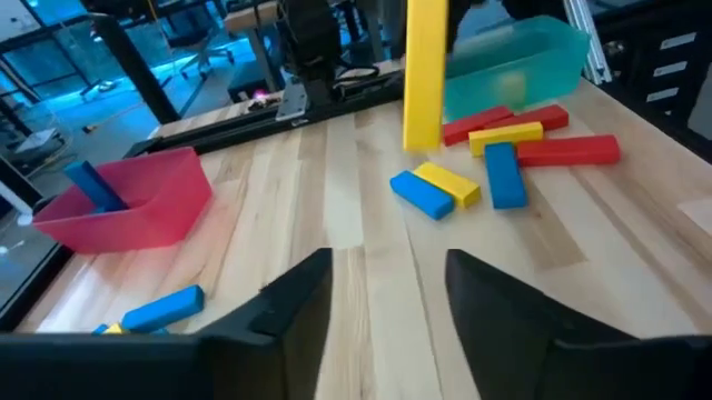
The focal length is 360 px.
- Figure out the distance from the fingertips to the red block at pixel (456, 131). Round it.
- That's about 36 centimetres.
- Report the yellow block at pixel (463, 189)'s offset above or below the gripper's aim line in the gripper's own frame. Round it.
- Shift 5 centimetres down.
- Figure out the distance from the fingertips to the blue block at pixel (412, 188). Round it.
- That's about 28 centimetres.
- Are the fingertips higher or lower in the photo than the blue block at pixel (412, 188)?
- The fingertips are lower in the photo.
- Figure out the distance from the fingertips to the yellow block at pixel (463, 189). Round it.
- That's about 27 centimetres.
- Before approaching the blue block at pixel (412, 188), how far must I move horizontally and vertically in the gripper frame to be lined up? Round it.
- The gripper should go 4 centimetres right and 6 centimetres down.
